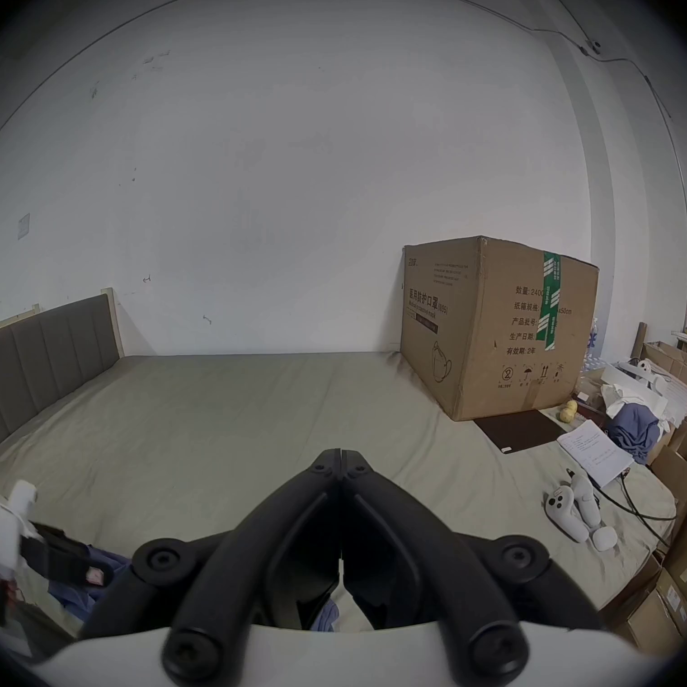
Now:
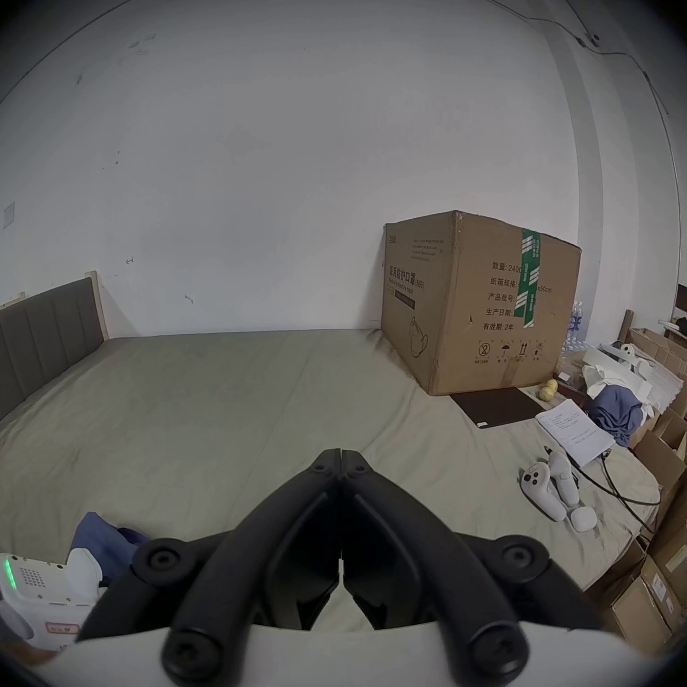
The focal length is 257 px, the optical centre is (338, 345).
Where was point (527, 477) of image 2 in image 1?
[552, 501]
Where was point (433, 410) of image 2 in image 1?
[458, 436]
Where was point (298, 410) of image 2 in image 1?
[324, 438]
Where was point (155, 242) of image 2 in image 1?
[173, 261]
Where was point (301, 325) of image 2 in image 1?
[320, 347]
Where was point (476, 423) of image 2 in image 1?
[500, 449]
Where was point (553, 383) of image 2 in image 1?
[573, 403]
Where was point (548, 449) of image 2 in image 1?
[570, 472]
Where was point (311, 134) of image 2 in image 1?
[329, 155]
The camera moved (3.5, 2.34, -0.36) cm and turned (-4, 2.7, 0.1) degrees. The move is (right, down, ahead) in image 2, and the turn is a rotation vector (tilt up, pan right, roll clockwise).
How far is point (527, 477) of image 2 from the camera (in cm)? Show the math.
Same point in image 1: (552, 501)
Lens distortion: too large to triangulate
Depth by eye ≈ 36.5 cm
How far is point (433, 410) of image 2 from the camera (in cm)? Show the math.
Same point in image 1: (458, 436)
Lens distortion: too large to triangulate
Depth by eye ≈ 61.9 cm
